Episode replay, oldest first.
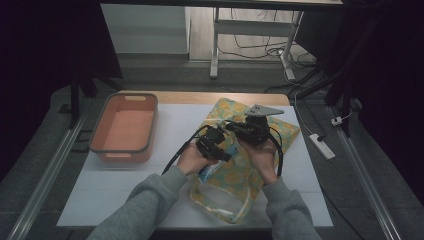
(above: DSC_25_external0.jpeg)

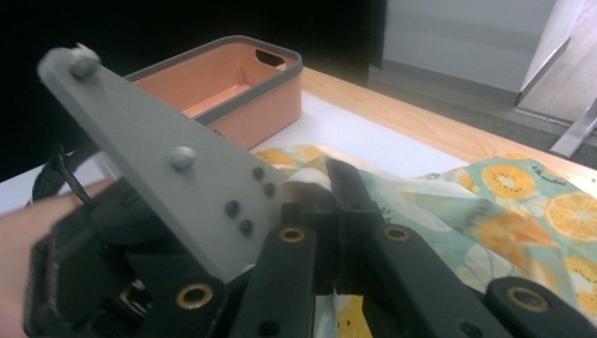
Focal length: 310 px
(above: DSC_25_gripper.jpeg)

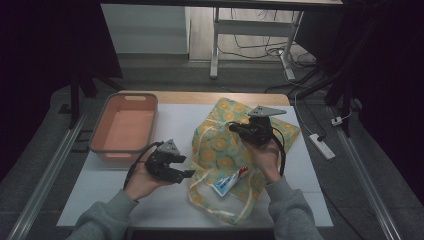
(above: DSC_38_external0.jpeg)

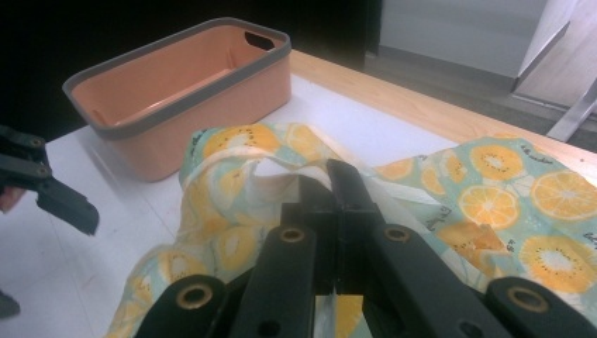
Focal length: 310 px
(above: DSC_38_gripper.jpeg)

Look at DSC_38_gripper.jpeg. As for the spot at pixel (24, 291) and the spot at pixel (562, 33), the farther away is the spot at pixel (562, 33).
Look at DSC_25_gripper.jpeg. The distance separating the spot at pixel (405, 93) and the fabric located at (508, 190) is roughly 56.6 inches.
